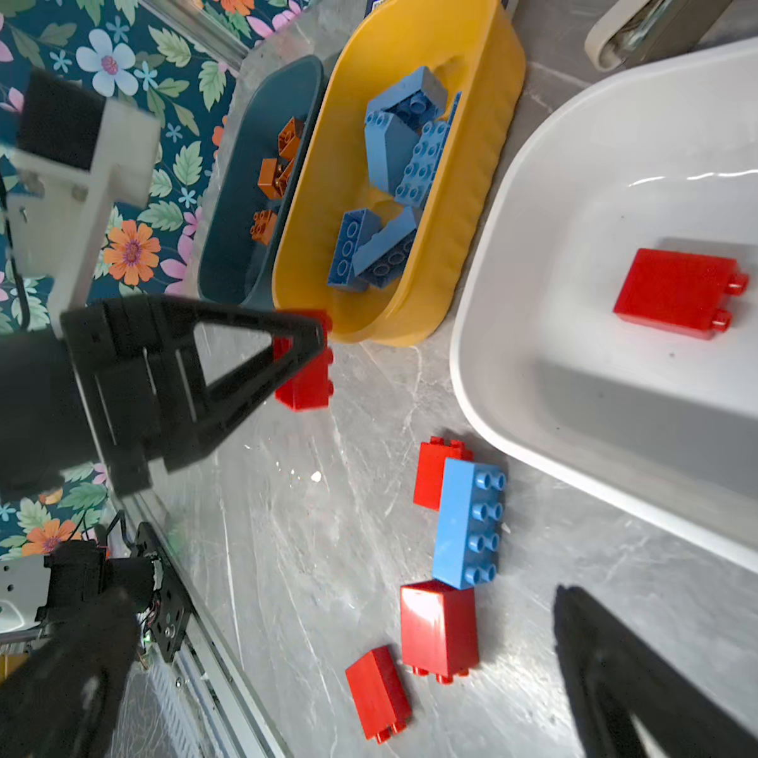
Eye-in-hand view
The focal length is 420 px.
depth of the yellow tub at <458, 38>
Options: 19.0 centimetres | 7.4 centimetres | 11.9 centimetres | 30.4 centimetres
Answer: 30.4 centimetres
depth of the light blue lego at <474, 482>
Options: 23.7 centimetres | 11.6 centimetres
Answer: 23.7 centimetres
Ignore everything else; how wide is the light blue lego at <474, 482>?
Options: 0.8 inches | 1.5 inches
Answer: 1.5 inches
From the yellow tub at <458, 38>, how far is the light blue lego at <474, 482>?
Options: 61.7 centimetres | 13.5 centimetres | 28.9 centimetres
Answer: 28.9 centimetres
